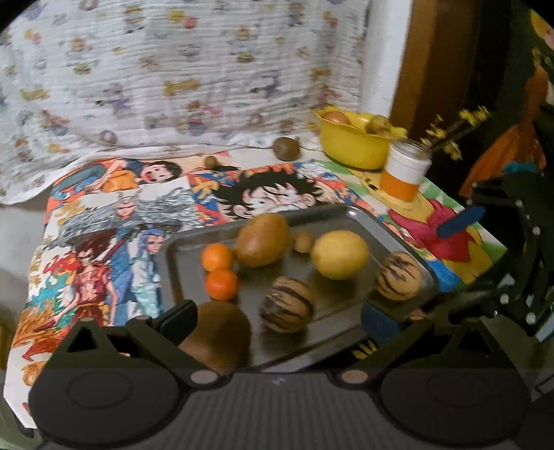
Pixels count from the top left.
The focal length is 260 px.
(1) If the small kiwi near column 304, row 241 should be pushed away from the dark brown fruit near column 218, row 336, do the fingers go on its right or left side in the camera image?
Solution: Left
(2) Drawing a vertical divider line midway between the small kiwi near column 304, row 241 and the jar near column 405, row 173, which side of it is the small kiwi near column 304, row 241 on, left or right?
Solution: Left
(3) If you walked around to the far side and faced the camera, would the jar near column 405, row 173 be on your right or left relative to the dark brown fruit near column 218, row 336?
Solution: Left
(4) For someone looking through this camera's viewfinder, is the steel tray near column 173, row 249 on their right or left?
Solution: Left
